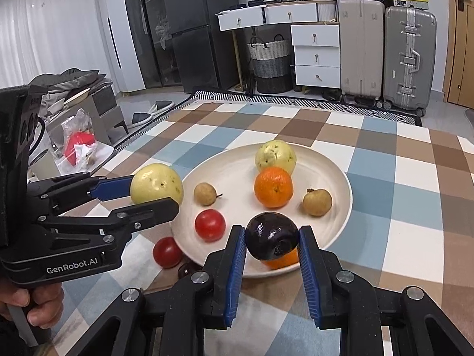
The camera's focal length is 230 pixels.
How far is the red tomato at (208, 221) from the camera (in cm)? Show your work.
Actual size ≈ 3.4 cm
Edges: (203, 211), (217, 239)
Size in the image = sqrt((217 - 203)^2 + (239 - 211)^2) = 31 px
Distance from the camera = focal length * actual size / size in the image = 230 * 3.4 / 31 = 25.2 cm
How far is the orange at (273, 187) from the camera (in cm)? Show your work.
Actual size ≈ 4.4 cm
Edges: (254, 187), (293, 187)
Size in the image = 293 - 254 = 39 px
Distance from the camera = focal length * actual size / size in the image = 230 * 4.4 / 39 = 25.9 cm
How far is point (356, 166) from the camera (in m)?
0.332
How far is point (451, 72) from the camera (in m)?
1.728
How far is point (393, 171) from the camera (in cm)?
31.3
